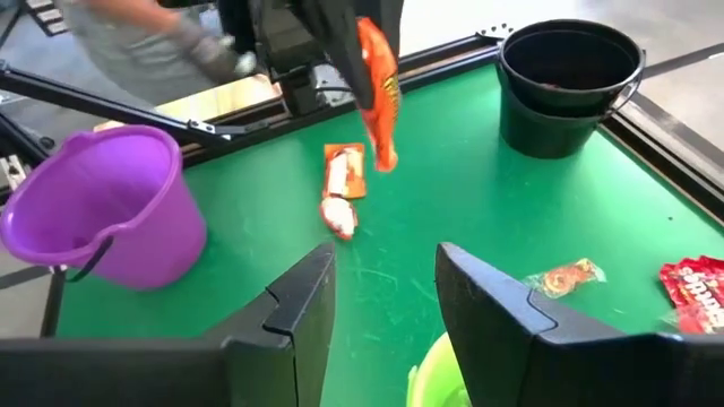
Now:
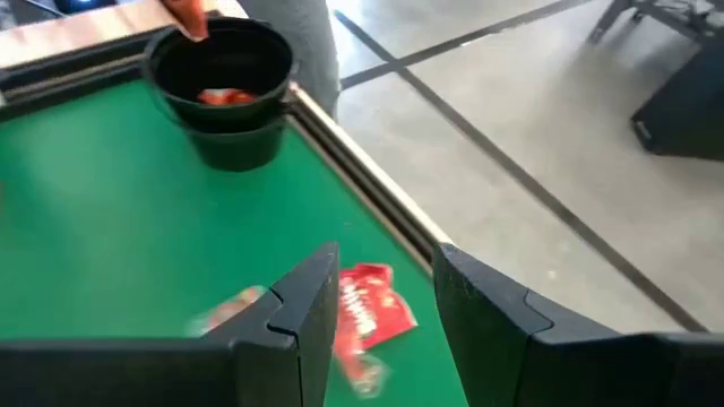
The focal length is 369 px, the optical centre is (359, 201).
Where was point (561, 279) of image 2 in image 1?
out of view
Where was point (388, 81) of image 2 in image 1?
hidden
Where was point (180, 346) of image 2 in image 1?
on the gripper
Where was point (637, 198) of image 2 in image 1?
out of view
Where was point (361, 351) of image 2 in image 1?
hidden
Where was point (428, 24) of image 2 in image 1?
[660, 35]
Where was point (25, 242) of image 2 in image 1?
[385, 195]
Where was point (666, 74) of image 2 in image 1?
out of view
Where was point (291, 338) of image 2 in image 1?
on the gripper
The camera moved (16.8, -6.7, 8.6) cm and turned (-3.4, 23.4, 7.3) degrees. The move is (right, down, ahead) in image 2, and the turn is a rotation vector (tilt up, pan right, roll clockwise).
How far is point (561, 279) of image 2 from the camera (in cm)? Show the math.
Match in image 1: out of view, so can't triangulate
Depth ~ 135.3 cm
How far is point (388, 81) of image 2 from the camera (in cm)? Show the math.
Match in image 1: hidden, so can't triangulate
Depth ~ 186.6 cm
